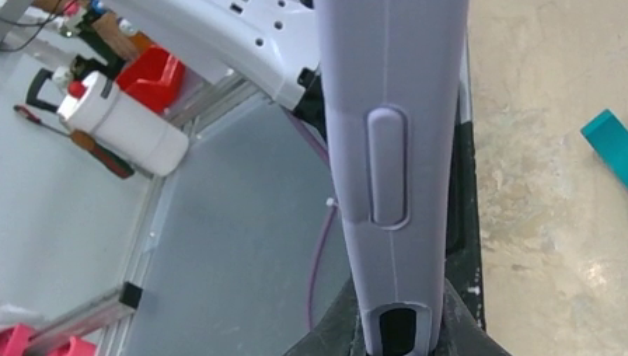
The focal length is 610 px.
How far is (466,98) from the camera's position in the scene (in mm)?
553

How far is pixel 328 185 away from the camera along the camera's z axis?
63.1cm

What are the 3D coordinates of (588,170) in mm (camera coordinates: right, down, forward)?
(195, -6, 411)

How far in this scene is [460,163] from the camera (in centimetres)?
50.5

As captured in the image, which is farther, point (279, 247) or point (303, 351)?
point (279, 247)

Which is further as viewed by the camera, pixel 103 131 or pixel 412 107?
pixel 103 131

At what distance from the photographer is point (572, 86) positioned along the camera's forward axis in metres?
0.465

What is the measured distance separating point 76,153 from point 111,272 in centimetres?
56.5

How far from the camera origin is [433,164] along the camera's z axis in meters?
0.069

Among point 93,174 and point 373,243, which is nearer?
point 373,243

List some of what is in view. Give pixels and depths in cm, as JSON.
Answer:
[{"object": "raised oval side button", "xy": [386, 166], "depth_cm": 6.9}, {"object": "small cutout", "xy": [398, 330], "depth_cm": 9.6}]

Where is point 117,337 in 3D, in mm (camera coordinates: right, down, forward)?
(-245, 203, 806)

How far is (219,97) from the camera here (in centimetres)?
110.4

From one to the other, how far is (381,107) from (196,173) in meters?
0.857

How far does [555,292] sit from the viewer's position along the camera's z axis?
1.244 feet

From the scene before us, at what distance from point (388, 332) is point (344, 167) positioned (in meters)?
0.037

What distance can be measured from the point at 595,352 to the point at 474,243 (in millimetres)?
135

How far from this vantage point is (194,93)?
4.002 ft
